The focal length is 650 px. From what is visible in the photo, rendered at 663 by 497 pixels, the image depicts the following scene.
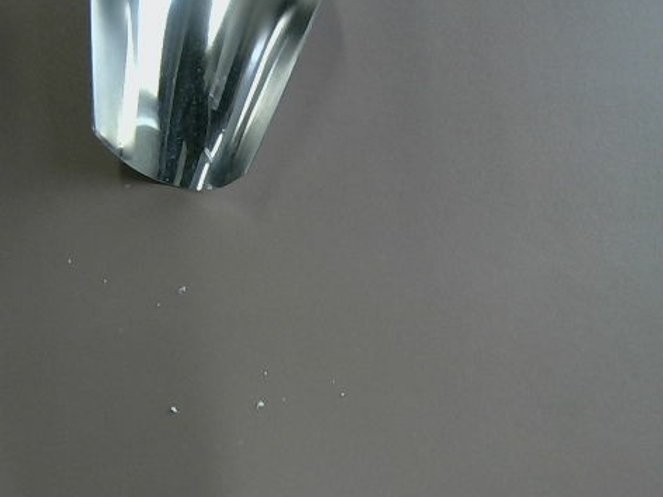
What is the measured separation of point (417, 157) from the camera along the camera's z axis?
0.297 m

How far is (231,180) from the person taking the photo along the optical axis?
289 millimetres

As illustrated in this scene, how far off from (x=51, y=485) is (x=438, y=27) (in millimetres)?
273

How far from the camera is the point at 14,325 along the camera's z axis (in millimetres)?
295

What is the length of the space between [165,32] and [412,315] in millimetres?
163

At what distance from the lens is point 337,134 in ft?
0.973

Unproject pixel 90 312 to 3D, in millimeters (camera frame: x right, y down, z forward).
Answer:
(-110, 29, 295)

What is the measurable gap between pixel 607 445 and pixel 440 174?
0.146 m

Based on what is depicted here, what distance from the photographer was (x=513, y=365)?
0.976ft

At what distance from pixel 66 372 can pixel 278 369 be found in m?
0.096

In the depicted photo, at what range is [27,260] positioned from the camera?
29.5 cm

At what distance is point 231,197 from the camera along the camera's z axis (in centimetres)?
29.6

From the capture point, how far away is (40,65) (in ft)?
0.969

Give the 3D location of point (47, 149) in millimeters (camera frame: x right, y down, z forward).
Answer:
(-130, -45, 295)

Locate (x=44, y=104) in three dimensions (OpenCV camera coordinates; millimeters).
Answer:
(-131, -66, 295)

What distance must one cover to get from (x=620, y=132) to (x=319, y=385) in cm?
18.0

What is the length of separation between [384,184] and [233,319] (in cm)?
9.2

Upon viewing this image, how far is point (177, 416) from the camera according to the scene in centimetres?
29.5
